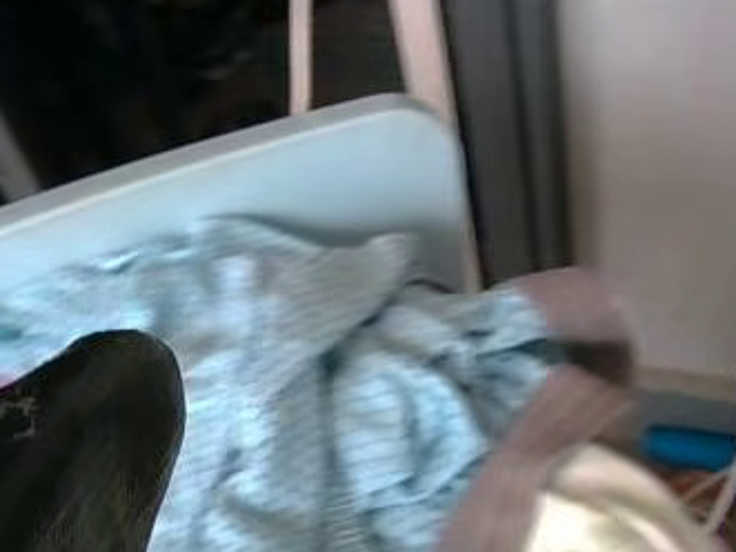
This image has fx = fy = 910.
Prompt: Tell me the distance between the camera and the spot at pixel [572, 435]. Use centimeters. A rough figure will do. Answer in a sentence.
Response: The spot at pixel [572, 435] sits 32 centimetres from the camera.

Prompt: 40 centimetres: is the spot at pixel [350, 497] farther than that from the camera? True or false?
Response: false

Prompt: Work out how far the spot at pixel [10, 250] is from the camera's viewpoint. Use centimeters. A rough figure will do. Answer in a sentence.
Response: The camera depth at the spot at pixel [10, 250] is 44 centimetres.

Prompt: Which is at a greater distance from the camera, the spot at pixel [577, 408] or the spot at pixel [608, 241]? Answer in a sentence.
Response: In terms of distance to the camera, between the spot at pixel [577, 408] and the spot at pixel [608, 241] the larger belongs to the spot at pixel [608, 241].

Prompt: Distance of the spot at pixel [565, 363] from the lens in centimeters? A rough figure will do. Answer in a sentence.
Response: Along the camera's viewing axis, the spot at pixel [565, 363] is 36 centimetres out.

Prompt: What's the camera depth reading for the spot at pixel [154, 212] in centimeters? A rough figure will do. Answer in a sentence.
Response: In this image, the depth of the spot at pixel [154, 212] is roughly 44 centimetres.

